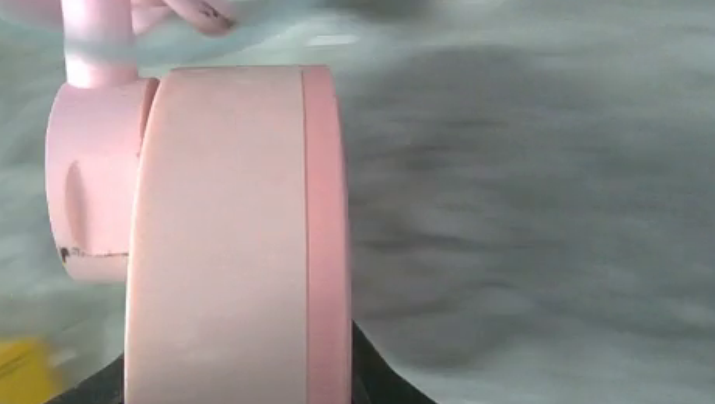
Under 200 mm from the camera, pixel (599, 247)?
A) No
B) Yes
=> B
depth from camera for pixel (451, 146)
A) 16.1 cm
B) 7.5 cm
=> A
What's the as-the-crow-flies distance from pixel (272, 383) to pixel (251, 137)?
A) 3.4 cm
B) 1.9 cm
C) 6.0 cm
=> A
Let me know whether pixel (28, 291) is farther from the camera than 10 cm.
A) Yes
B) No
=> A
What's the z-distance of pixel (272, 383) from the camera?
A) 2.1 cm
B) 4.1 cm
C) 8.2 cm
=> C
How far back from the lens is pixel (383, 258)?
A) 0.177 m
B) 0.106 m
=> A
